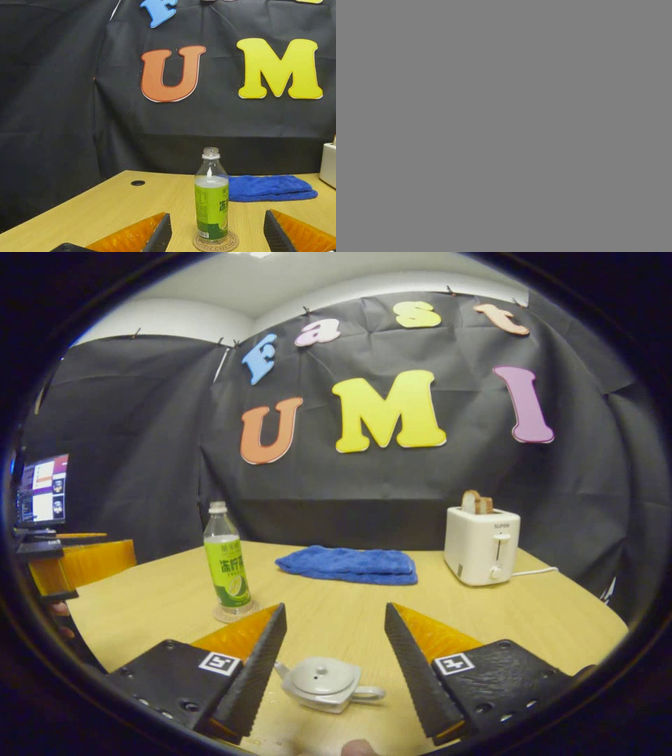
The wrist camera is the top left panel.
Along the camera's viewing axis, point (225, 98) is 69.6 cm out.
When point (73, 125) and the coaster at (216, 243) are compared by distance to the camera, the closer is the coaster at (216, 243).
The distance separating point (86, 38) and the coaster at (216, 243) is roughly 112.9 cm.
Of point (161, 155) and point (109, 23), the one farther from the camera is point (109, 23).
